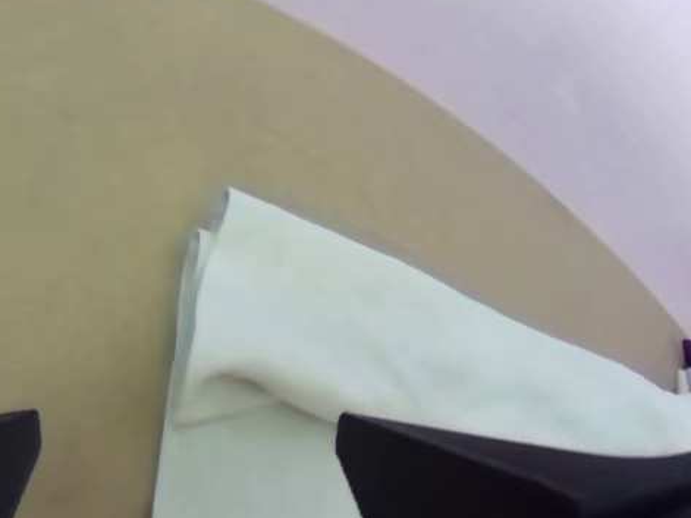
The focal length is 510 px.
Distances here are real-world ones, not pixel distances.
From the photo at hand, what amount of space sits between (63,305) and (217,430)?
82 millimetres

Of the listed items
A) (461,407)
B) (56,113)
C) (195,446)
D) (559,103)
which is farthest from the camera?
(559,103)

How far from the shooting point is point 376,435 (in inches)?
3.77

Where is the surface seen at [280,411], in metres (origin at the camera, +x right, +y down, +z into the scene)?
(-0.027, 0.067, 0.216)

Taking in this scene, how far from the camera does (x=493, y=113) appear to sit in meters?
0.56

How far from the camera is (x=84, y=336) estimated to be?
0.588 ft

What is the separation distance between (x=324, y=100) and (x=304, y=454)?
231 mm

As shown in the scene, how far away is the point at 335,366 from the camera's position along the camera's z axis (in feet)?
0.70

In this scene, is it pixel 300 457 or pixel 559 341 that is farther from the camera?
pixel 559 341

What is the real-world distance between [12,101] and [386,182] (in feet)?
0.75

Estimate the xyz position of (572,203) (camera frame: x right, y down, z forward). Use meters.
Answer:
(0.318, -0.078, 0.644)

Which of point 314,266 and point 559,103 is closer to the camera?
point 314,266

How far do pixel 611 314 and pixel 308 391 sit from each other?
0.40 meters

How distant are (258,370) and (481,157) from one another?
315 millimetres

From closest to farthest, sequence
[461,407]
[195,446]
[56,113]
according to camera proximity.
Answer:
1. [195,446]
2. [56,113]
3. [461,407]

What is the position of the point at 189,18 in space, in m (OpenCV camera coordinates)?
(-0.094, -0.165, 0.305)

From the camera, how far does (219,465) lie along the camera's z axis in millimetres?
188

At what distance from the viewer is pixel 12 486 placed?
0.240ft

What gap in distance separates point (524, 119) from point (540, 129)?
0.03 m

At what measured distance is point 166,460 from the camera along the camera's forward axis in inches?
6.94

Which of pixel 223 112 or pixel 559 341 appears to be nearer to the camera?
pixel 223 112

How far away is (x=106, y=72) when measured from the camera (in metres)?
0.24

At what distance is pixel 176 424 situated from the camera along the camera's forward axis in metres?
0.18
